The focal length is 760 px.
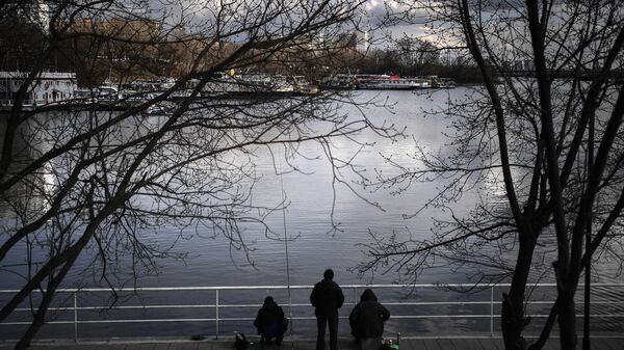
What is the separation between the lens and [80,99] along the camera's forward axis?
6.01m

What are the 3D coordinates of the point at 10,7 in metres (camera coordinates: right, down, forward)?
(-2.32, -1.29, 5.85)

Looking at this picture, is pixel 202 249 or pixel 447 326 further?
pixel 202 249

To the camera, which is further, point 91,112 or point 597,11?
point 597,11

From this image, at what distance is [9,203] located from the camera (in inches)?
203

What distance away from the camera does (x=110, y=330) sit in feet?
52.3

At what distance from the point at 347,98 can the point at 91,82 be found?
6.36ft

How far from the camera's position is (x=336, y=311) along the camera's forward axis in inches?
430

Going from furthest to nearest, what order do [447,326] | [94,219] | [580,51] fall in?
1. [447,326]
2. [580,51]
3. [94,219]

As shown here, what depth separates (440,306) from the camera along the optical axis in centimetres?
1800

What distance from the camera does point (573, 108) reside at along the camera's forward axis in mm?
8414

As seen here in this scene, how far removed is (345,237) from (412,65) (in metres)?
14.1

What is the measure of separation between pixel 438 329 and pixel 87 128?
11446 mm

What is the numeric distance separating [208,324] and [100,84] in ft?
37.2

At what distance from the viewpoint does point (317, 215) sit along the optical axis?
27047 millimetres

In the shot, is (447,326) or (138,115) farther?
(447,326)

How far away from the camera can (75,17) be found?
6289 millimetres

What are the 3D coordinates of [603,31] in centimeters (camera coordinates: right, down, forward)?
(310, -153, 809)

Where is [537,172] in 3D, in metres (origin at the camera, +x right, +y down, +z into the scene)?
(2.55, -0.02, 8.60)

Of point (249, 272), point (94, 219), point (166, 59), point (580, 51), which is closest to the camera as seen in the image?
point (94, 219)

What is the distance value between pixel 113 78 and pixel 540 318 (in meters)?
13.3

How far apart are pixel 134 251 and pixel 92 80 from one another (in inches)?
54.0

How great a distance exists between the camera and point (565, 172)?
816 cm
